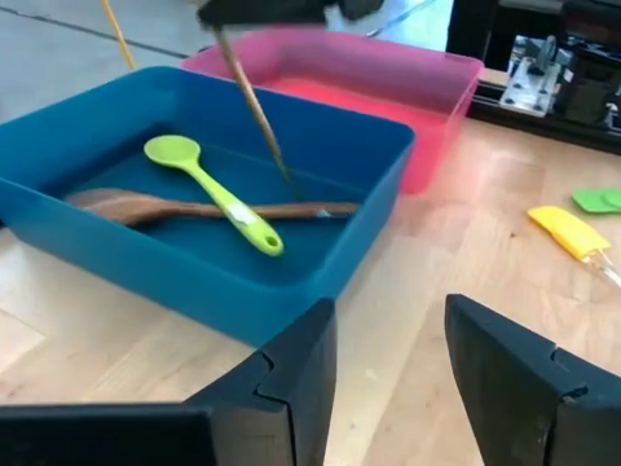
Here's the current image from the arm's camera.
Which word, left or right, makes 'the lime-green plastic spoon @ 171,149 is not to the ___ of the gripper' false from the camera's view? left
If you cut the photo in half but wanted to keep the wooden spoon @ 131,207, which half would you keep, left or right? left
